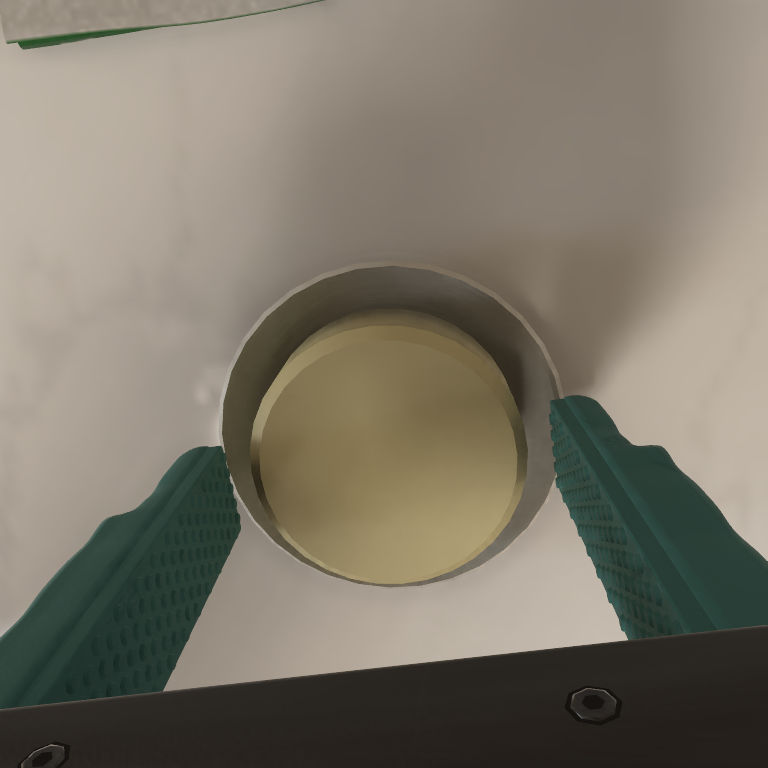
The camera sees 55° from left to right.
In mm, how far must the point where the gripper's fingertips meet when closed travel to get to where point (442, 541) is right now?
24

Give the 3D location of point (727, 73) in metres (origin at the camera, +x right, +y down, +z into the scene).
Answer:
(0.086, -0.078, 0.183)

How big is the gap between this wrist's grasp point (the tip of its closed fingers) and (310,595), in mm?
69

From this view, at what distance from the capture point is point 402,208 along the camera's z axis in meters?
0.195

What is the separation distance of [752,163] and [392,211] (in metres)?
0.094

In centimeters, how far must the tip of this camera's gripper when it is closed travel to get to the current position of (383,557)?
2.4

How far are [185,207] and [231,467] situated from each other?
2.85 inches

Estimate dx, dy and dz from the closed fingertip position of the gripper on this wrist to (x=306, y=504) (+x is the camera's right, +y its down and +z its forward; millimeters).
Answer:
(-21, 10, 0)

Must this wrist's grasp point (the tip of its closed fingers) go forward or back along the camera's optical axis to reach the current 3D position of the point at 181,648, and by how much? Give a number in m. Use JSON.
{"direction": "back", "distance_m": 0.043}

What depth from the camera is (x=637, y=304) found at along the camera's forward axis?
200 millimetres

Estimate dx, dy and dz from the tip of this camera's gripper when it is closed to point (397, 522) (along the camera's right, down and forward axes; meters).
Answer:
(0.002, 0.014, 0.001)

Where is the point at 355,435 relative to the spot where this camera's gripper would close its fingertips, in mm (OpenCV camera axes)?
(-9, -8, -5)

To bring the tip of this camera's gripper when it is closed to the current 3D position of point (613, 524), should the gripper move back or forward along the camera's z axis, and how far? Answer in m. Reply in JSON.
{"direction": "back", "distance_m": 0.062}

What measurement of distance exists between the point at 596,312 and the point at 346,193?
76mm

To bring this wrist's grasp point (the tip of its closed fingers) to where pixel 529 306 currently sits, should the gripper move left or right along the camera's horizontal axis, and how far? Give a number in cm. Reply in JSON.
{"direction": "right", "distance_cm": 3.9}

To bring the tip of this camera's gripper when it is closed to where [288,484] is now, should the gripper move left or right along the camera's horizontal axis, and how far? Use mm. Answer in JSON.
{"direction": "left", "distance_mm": 26}

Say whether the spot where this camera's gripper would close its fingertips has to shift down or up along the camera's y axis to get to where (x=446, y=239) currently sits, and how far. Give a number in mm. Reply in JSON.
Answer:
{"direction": "up", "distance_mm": 60}

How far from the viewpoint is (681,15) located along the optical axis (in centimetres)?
18.0

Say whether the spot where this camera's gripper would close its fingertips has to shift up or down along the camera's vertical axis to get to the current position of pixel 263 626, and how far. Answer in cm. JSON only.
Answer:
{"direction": "down", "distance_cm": 5.7}

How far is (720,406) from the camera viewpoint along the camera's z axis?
0.680 feet
